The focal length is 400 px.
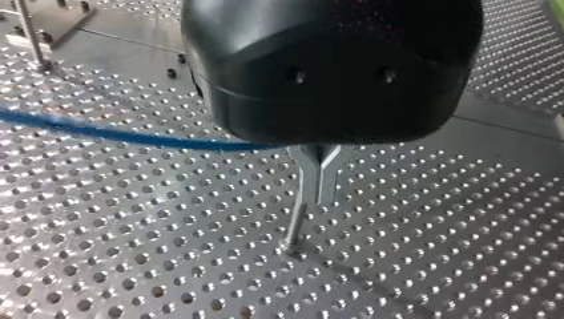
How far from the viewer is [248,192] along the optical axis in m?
0.340

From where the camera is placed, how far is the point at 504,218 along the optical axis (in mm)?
363

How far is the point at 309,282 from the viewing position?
0.290m

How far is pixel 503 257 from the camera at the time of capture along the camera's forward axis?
331 mm

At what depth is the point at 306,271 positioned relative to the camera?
296 mm

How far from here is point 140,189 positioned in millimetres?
323

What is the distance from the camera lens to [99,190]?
1.039 ft

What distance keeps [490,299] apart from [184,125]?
0.295m

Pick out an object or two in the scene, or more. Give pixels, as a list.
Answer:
- blue cable (133, 136)

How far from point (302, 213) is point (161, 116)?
0.188 metres

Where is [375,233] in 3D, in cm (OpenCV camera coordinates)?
(7.3, 5.3, 32.9)

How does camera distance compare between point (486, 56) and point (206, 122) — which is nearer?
point (206, 122)

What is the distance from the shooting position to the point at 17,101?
37.1 cm

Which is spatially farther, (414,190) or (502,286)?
(414,190)

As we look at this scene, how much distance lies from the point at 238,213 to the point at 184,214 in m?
0.042

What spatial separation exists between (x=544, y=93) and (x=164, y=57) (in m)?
0.475

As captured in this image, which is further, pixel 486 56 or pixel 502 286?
pixel 486 56

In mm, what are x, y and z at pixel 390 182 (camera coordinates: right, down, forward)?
(96, 13, 371)
